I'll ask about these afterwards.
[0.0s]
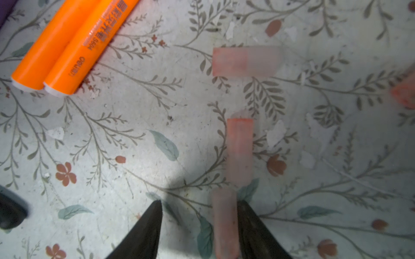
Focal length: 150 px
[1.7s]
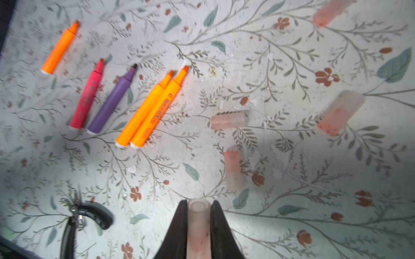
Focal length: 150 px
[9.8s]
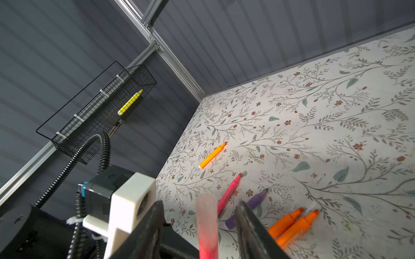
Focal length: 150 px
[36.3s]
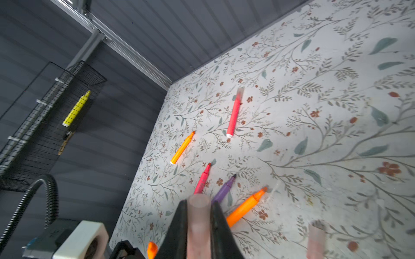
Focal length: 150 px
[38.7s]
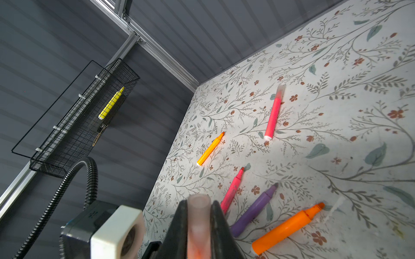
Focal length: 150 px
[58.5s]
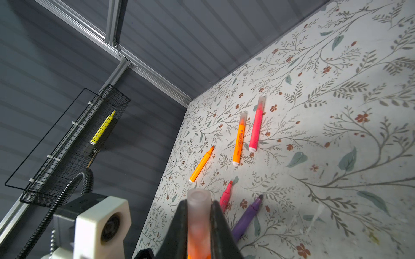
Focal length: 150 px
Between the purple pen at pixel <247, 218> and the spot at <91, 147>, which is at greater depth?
the spot at <91, 147>

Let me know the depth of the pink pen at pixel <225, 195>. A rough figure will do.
approximately 304mm

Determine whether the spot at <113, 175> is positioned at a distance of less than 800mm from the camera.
yes

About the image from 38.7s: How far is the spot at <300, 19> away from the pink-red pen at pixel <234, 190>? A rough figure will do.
approximately 499mm

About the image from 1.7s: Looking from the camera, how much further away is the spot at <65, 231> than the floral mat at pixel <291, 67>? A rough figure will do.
approximately 51mm

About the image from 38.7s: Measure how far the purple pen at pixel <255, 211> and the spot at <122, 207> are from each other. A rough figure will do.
approximately 219mm

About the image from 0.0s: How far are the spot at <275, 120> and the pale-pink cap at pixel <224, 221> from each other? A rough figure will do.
approximately 70mm

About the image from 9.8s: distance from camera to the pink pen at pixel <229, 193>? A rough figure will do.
approximately 361mm

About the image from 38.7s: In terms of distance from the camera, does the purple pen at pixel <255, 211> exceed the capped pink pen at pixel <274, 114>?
no

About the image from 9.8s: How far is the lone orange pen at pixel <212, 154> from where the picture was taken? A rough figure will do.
approximately 488mm

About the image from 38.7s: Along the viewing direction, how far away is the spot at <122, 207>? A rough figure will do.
approximately 119mm

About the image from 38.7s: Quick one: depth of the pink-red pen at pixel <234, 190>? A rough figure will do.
approximately 302mm

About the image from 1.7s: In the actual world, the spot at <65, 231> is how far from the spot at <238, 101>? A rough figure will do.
approximately 292mm

